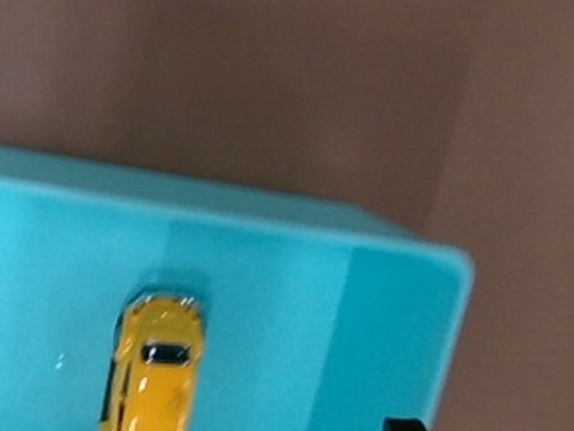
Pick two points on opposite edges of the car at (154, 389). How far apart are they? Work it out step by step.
True size ≈ 4.5 cm
Edge pixels: (107, 381), (193, 397)
Size in pixels = √((193 - 107)² + (397 - 381)²) = 87 px
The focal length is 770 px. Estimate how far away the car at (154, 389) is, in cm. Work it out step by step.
Distance = focal length × true size / size in pixels = 770 × 4.5 / 87 = 39.8 cm
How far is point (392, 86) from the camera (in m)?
0.43
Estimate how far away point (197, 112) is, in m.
0.41
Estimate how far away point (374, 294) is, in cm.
41.0
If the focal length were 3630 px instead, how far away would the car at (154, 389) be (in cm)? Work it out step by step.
Distance = focal length × true size / size in pixels = 3630 × 4.5 / 87 = 187.8 cm
